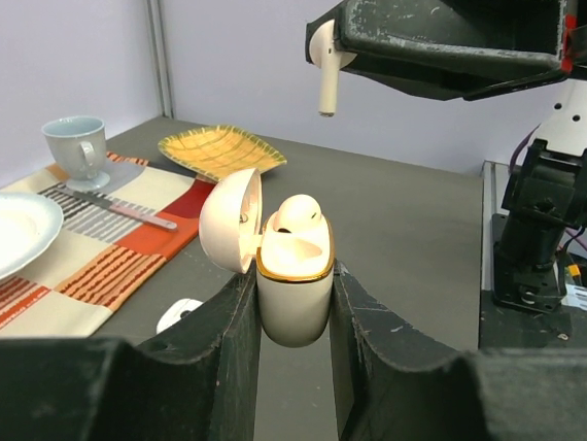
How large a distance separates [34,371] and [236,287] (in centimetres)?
8.4

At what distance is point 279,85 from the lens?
0.835 meters

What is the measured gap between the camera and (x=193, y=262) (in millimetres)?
490

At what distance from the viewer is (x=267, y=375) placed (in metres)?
0.362

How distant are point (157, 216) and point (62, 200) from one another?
0.517ft

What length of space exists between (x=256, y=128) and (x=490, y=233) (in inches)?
21.58

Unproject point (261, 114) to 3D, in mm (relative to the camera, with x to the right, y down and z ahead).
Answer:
(-72, -233, 888)

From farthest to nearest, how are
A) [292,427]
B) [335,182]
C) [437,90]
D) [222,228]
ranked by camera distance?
[335,182], [292,427], [437,90], [222,228]

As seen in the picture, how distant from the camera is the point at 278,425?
1.060 feet

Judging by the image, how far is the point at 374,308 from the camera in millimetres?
99

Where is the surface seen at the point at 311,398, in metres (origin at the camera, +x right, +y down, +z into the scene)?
(0.015, 0.152, 0.345)

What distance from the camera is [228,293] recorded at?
4.36 inches

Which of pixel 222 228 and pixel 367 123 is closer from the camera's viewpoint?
pixel 222 228

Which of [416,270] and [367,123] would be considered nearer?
[416,270]

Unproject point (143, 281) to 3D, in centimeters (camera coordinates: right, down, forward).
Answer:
(-16.8, 6.9, 45.1)

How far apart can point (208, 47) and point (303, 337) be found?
2.833ft

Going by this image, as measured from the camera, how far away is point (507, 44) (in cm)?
14.6

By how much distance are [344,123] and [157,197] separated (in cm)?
41.1

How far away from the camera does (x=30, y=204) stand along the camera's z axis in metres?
0.514

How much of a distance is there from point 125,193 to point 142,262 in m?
0.186

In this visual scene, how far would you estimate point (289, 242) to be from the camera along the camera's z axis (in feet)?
0.390

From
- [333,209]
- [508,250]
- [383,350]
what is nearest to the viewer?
[383,350]

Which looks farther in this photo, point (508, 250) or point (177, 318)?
point (508, 250)
